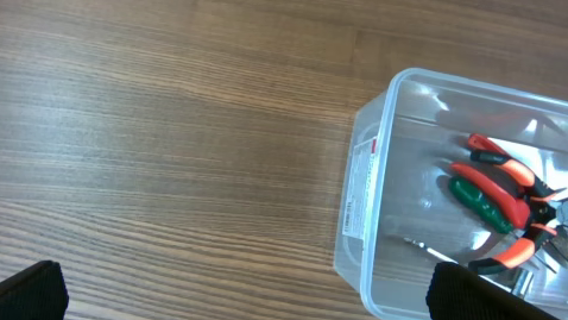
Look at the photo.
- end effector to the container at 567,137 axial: 283 mm
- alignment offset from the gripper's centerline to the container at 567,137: Right 323 mm / down 93 mm
